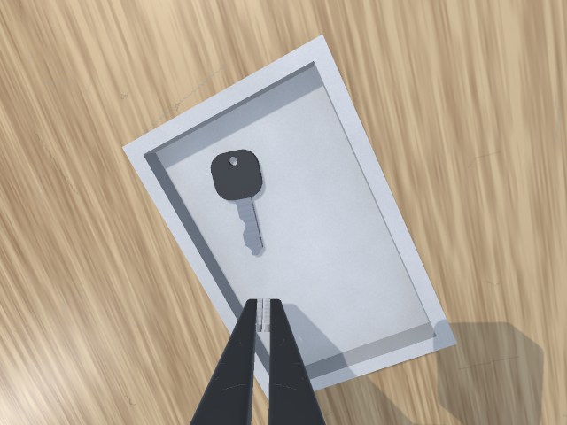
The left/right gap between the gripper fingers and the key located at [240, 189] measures 0.010 metres to the left.
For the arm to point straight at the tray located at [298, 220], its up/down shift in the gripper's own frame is 0.030 metres up.
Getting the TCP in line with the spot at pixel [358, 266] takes 0.043 metres to the right and 0.011 metres up.
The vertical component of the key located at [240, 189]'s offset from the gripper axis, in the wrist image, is 0.044 metres up.
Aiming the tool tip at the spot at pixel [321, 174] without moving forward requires 0.026 metres to the right and 0.051 metres up.
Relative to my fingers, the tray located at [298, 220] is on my right.
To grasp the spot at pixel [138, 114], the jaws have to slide left.
